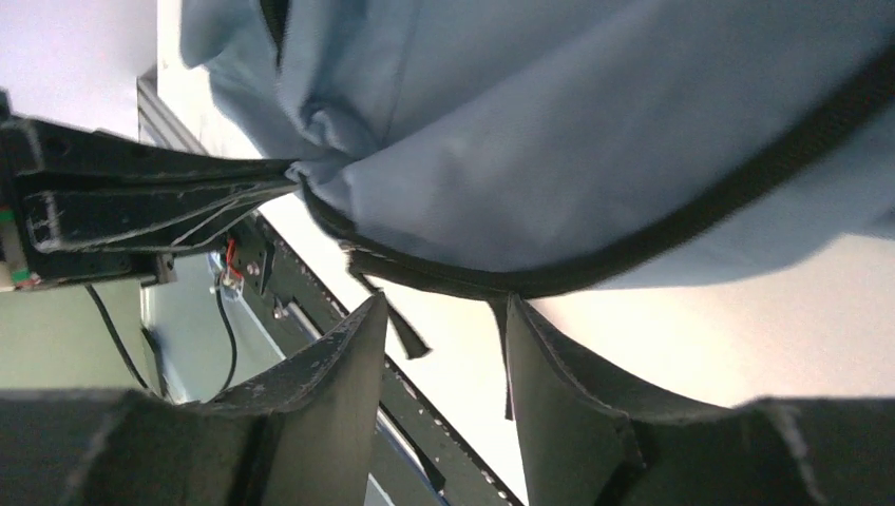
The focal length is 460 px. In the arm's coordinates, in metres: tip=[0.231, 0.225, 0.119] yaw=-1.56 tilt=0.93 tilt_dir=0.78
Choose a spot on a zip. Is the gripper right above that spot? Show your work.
Zip: at (856, 104)
Going straight down, the gripper lands at: (513, 277)
Offset right in the picture ~ 0.088 m
Offset up in the picture ~ 0.064 m
Picture right, in the arm's axes = (cos(yaw), sin(yaw)) = (cos(-1.56), sin(-1.56)) = (0.011, -1.000)
Picture up, in the arm's axes = (-sin(yaw), cos(yaw)) = (1.000, 0.011)
Move = offset right * picture right + offset up * picture up = 0.088 * (0.011, -1.000) + 0.064 * (1.000, 0.011) = (0.065, -0.087) m
New position = tip + move = (0.231, 0.225) + (0.065, -0.087) = (0.296, 0.138) m
Distance to move = sqrt(0.065**2 + (-0.087)**2) = 0.109 m
Lined up (within 0.02 m)? 0.109 >= 0.02, so no
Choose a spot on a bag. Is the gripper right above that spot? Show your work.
Bag: at (548, 148)
Going straight down, the gripper lands at: (513, 277)
Offset right in the picture ~ 0.005 m
Offset up in the picture ~ 0.049 m
Picture right, in the arm's axes = (cos(yaw), sin(yaw)) = (cos(-1.56), sin(-1.56)) = (0.011, -1.000)
Picture up, in the arm's axes = (-sin(yaw), cos(yaw)) = (1.000, 0.011)
Move = offset right * picture right + offset up * picture up = 0.005 * (0.011, -1.000) + 0.049 * (1.000, 0.011) = (0.049, -0.004) m
New position = tip + move = (0.231, 0.225) + (0.049, -0.004) = (0.280, 0.221) m
Distance to move = sqrt(0.049**2 + (-0.004)**2) = 0.049 m
Lined up (within 0.02 m)? 0.049 >= 0.02, so no
